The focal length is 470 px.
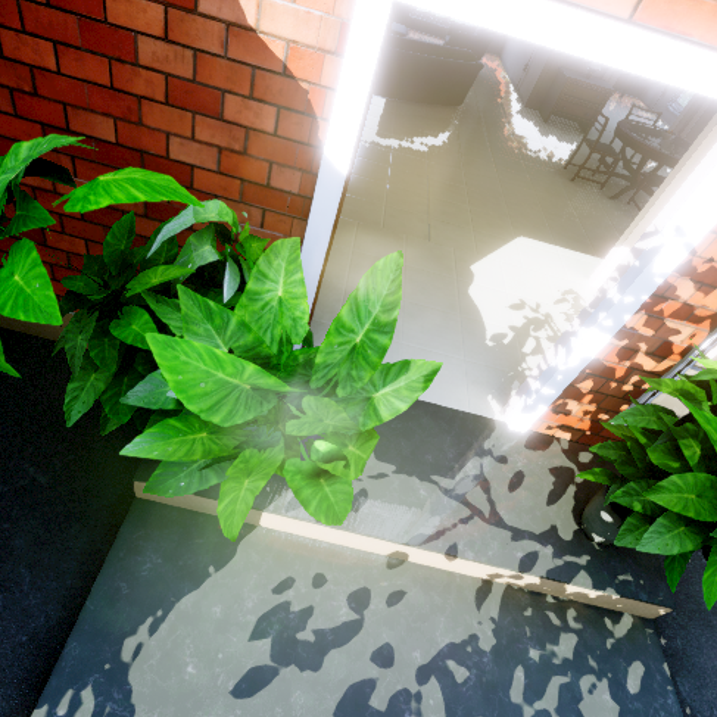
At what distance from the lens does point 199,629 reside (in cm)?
222

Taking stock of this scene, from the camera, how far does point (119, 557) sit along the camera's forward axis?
2317 millimetres

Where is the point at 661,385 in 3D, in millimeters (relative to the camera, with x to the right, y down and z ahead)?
(1428, 117, 2330)

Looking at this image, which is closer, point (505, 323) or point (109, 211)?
point (109, 211)

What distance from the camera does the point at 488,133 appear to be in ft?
24.5

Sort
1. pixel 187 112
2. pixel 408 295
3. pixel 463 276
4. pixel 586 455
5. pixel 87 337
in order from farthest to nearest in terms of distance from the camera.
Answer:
1. pixel 463 276
2. pixel 408 295
3. pixel 586 455
4. pixel 187 112
5. pixel 87 337

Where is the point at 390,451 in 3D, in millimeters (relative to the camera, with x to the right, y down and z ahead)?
(187, 557, 2926)

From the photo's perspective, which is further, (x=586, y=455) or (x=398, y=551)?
(x=586, y=455)

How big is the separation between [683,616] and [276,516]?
264cm

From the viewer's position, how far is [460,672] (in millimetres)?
2429

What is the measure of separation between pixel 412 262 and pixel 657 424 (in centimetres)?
256

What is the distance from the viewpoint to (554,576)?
2685mm

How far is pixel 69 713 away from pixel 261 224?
7.41ft

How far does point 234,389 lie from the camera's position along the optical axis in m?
0.99

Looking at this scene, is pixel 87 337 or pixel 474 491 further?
pixel 474 491

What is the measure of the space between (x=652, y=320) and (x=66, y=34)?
3090 mm

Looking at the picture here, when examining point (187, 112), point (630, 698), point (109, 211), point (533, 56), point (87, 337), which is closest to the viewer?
point (87, 337)

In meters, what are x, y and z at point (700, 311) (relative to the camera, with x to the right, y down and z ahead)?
(1.75, -0.25, 2.53)

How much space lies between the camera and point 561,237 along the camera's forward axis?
18.2ft

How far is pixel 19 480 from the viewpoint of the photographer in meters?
2.55

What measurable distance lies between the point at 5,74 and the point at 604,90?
30.3 ft

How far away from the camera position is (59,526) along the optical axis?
2460 millimetres

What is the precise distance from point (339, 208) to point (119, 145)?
1.11 meters
